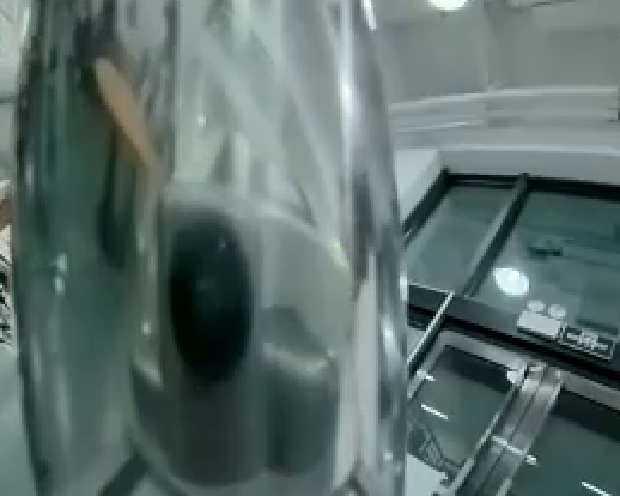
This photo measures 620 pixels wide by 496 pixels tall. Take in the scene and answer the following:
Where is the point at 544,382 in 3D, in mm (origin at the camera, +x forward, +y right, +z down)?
(2072, 1533, 800)

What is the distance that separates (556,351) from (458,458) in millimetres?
948

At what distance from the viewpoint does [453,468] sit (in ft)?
6.309

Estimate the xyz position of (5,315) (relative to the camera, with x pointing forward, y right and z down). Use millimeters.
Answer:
(3699, -3975, 767)

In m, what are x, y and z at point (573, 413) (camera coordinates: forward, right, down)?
(1.845, 1.623, 0.919)

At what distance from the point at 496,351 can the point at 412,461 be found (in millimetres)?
971

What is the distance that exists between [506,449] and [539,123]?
3107 mm

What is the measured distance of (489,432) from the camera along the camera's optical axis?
198.1cm

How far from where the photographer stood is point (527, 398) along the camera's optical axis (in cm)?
204.7

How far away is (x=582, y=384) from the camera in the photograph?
1.938 meters

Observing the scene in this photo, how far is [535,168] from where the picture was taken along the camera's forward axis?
11.690ft

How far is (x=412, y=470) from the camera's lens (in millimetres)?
2019

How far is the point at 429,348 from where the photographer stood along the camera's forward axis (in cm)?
267.9

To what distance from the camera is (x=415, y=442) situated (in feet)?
7.106

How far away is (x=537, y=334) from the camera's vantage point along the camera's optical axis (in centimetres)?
226.2
